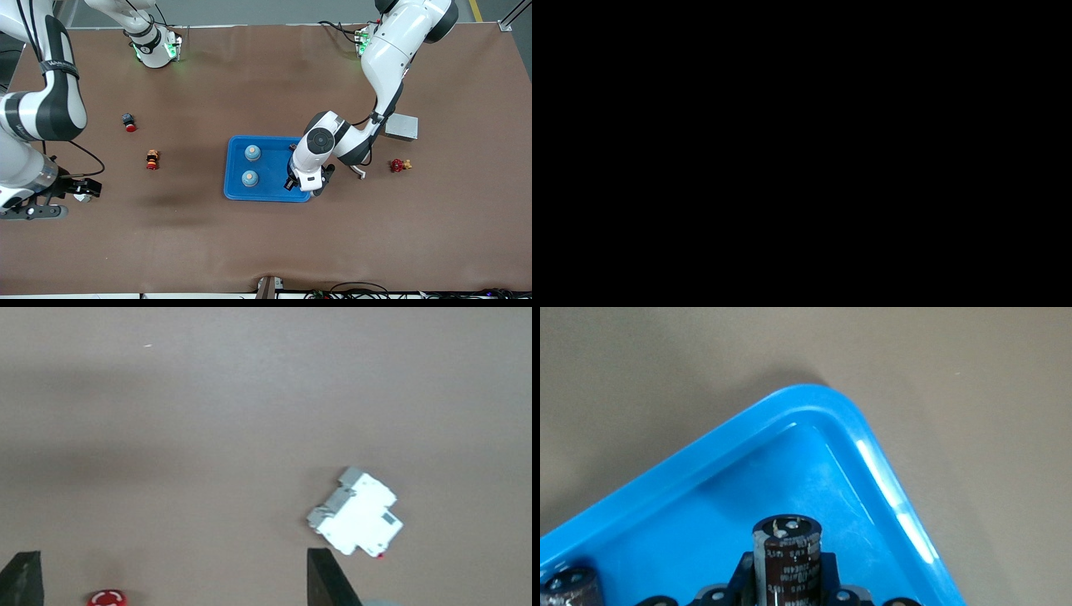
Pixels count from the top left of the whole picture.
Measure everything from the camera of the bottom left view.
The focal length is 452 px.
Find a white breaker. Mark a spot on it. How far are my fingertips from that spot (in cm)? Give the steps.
Where the fingertips would meet: pixel (174, 557), depth ~ 16.4 cm
White breaker: pixel (358, 514), depth ~ 44.1 cm
Forward = object depth - fingertip depth = 44.1 - 16.4 = 27.7 cm
Right of the fingertips ~ 16.2 cm
Down from the fingertips ~ 5.9 cm
Total distance = sqrt(forward**2 + right**2 + down**2) = sqrt(27.7**2 + 16.2**2 + 5.9**2) = 32.6 cm
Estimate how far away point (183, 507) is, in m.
0.459
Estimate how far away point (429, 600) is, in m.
0.489
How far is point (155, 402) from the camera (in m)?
0.450
